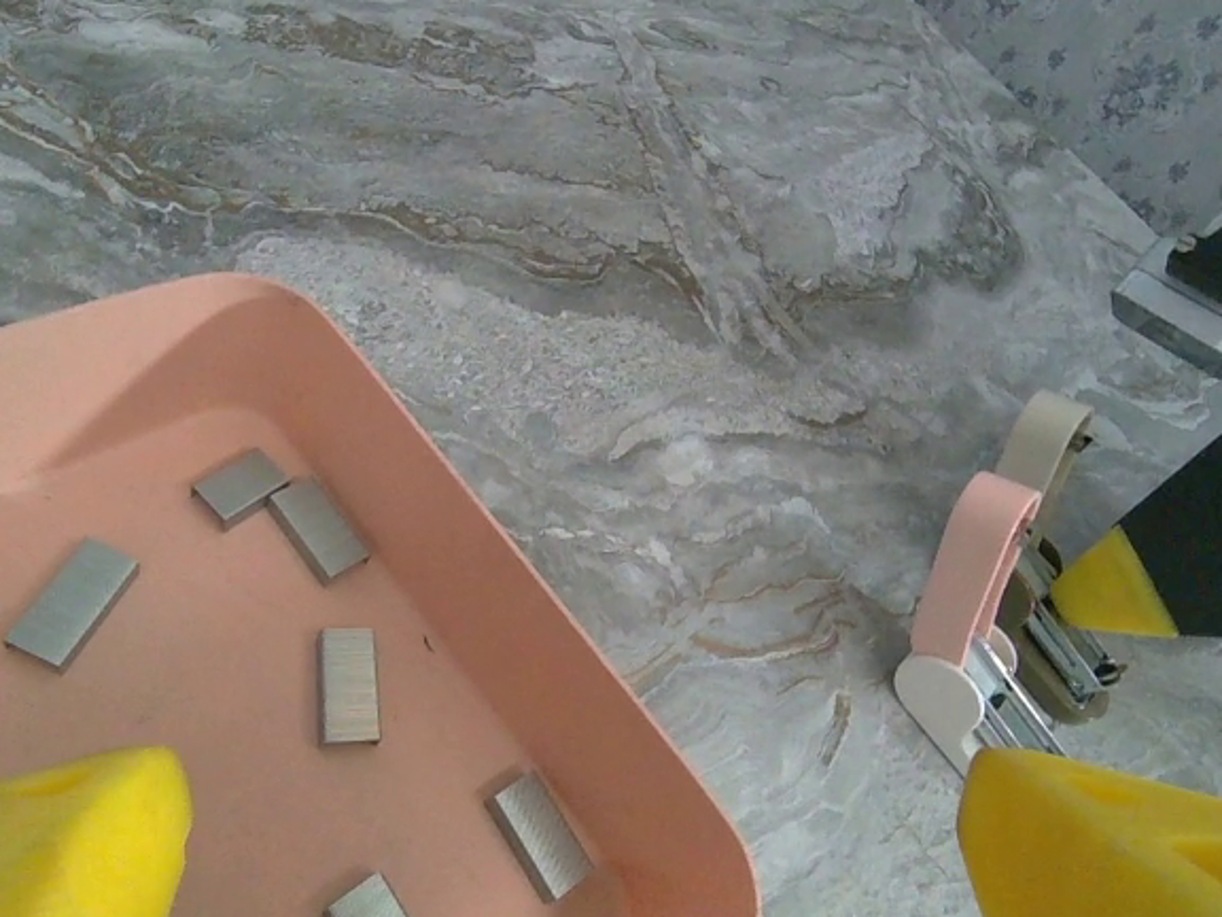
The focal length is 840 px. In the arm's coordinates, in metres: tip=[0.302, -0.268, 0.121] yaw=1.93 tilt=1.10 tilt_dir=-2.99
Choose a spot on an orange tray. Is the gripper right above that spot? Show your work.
Orange tray: at (30, 438)
Going straight down, the gripper lands at: (395, 913)
Error right in the image ≈ -0.093 m
Error up in the image ≈ 0.085 m
Image right, in the arm's axes = (cos(yaw), sin(yaw)) = (cos(1.93), sin(1.93)) = (-0.352, 0.936)
Image up, in the arm's axes = (-sin(yaw), cos(yaw)) = (-0.936, -0.352)
Move = error right × image right + error up × image up = -0.093 × (-0.352, 0.936) + 0.085 × (-0.936, -0.352) = (-0.047, -0.117) m
Target = tip + move = (0.302, -0.268) + (-0.047, -0.117) = (0.255, -0.385) m
Distance to move = √((-0.047)² + (-0.117)²) = 0.126 m
Lined up (within 0.02 m)? 0.126 ≥ 0.02, so no
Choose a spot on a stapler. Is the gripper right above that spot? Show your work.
Stapler: at (1068, 671)
Going straight down, the gripper lands at: (395, 913)
Error right in the image ≈ 0.211 m
Error up in the image ≈ 0.080 m
Image right, in the arm's axes = (cos(yaw), sin(yaw)) = (cos(1.93), sin(1.93)) = (-0.352, 0.936)
Image up, in the arm's axes = (-sin(yaw), cos(yaw)) = (-0.936, -0.352)
Move = error right × image right + error up × image up = 0.211 × (-0.352, 0.936) + 0.080 × (-0.936, -0.352) = (-0.149, 0.169) m
Target = tip + move = (0.302, -0.268) + (-0.149, 0.169) = (0.153, -0.099) m
Distance to move = √((-0.149)² + 0.169²) = 0.225 m
Lined up (within 0.02 m)? 0.225 ≥ 0.02, so no
